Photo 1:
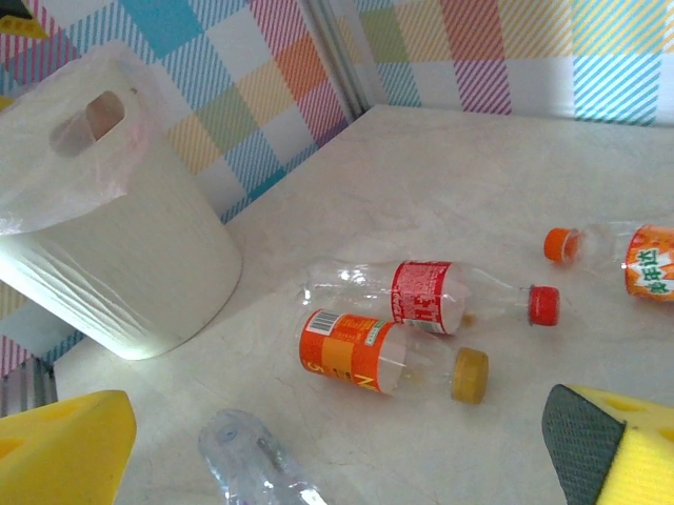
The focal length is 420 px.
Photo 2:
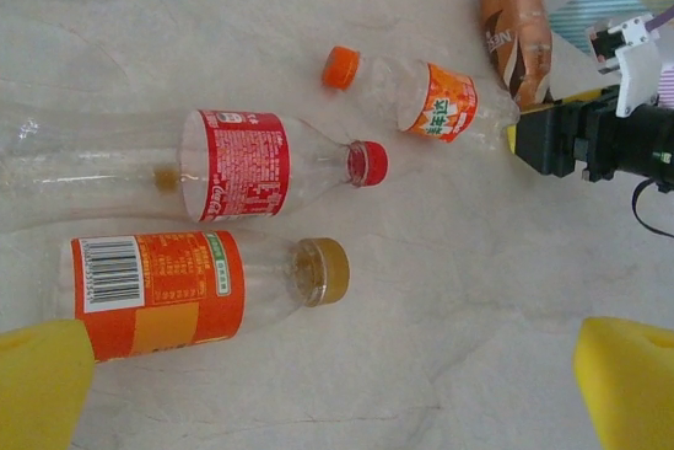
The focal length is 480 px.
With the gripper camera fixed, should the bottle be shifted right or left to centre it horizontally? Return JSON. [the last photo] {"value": "right"}
